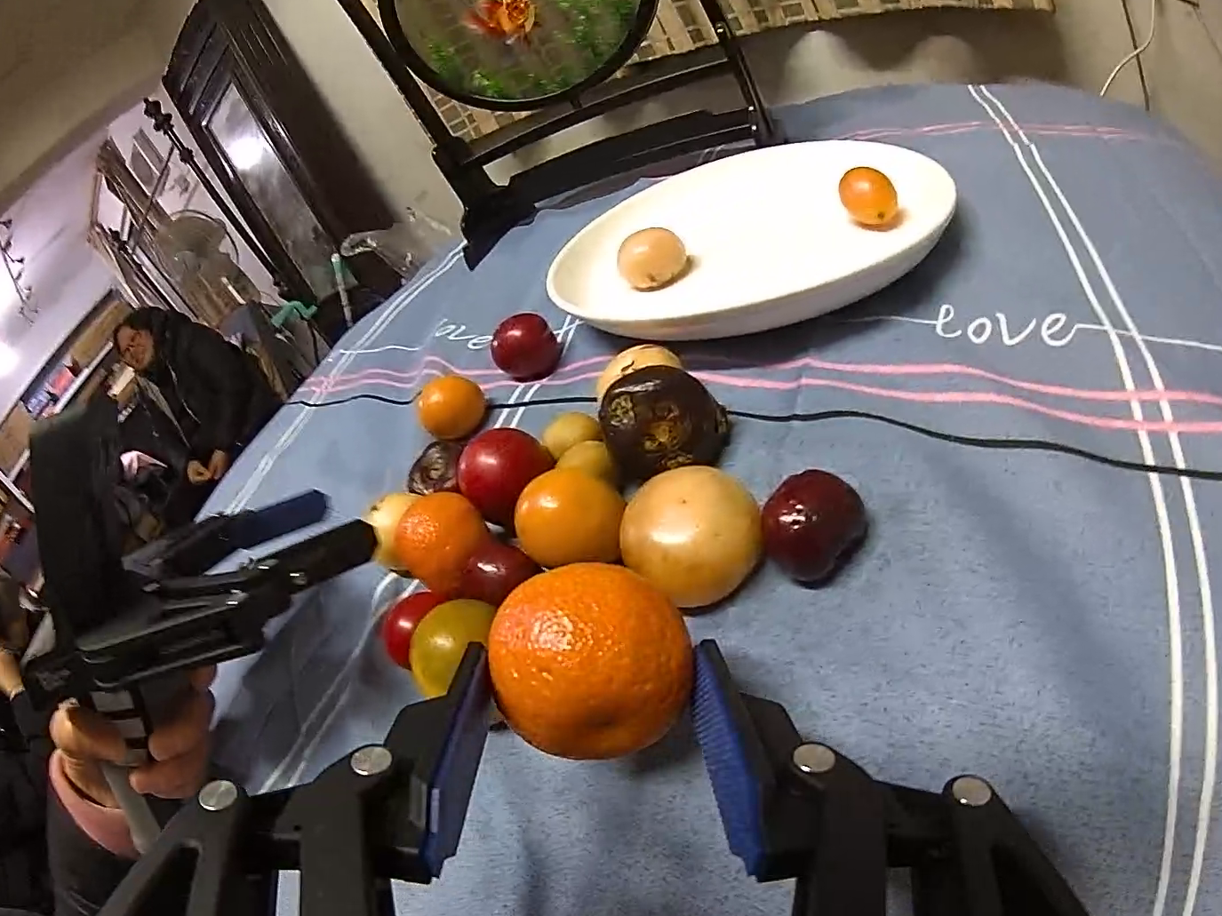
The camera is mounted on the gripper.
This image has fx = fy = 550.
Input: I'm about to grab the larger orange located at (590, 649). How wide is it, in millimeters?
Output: roughly 43 millimeters
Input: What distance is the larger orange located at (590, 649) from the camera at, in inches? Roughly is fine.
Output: That's 4 inches.
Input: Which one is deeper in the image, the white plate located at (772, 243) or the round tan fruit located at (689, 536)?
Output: The white plate, I'd say.
